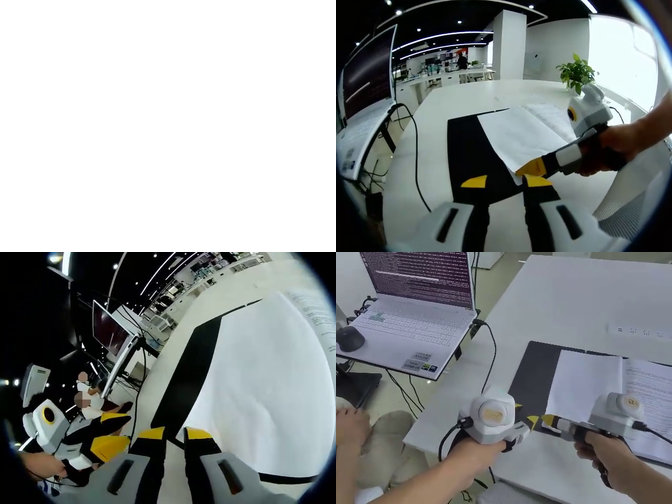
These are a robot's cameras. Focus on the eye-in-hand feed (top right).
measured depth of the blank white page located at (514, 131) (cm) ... 31.9
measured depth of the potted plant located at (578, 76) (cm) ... 68.8
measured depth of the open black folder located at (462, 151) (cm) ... 24.8
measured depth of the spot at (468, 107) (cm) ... 46.7
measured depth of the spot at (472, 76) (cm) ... 386.7
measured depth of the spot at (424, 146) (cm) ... 24.7
